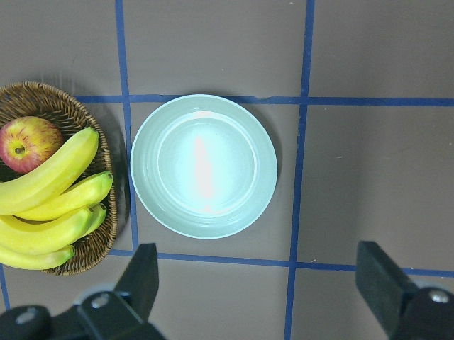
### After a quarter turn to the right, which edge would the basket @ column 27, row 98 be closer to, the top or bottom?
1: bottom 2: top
2

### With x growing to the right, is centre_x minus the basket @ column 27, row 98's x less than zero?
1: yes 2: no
2

